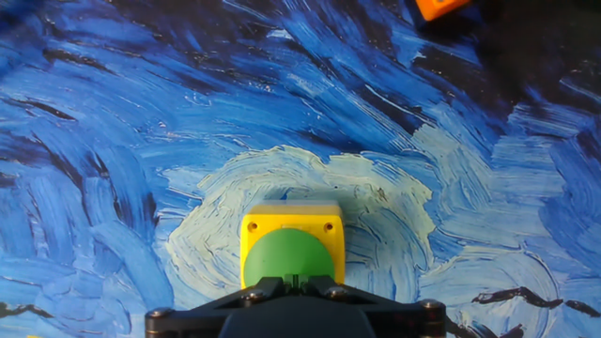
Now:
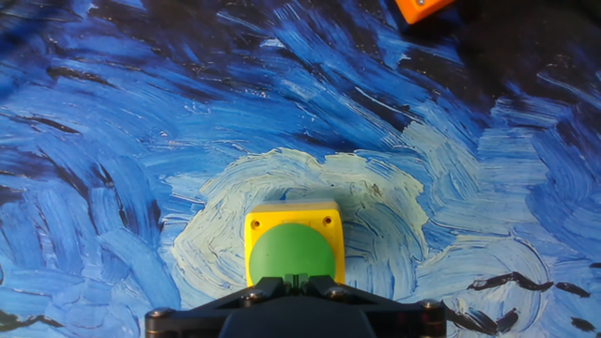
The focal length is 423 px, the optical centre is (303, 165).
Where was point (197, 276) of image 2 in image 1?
[191, 274]
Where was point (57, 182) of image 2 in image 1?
[51, 169]
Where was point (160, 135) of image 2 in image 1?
[158, 126]
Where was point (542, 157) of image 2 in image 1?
[559, 168]
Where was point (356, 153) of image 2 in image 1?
[362, 155]
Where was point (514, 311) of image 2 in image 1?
[519, 327]
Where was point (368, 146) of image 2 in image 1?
[376, 148]
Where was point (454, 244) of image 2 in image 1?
[461, 255]
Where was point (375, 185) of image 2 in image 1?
[380, 189]
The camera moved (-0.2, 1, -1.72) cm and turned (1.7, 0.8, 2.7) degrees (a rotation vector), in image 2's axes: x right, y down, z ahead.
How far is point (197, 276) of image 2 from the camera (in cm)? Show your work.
In image 1: (191, 274)
Lens distortion: small
Without the rotation = (191, 274) rotated by (-1.7, -0.8, -2.7) degrees = (189, 293)
Shift in y = 293 − 276 = 17 px
Pixels from centre = 293 − 165 = 128 px
Depth = (focal length × move down − pixels from centre × move ahead) / shift = (423 × 1 − 128 × (-1.72)) / 17 = (423 − (-220.16)) / 17 = 643.16 / 17 = 37.8 cm
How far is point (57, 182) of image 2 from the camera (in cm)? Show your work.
In image 1: (51, 169)
Lens distortion: small
Without the rotation = (51, 169) rotated by (-1.7, -0.8, -2.7) degrees = (43, 194)
Shift in x = 43 − 57 = -14 px
Pixels from centre = 43 − 303 = -260 px
Depth = (focal length × move right − pixels from centre × move ahead) / shift = (423 × (-0.2) − (-260) × (-1.72)) / (-14) = (-84.6 − 447.2) / (-14) = -531.8 / (-14) = 38.0 cm
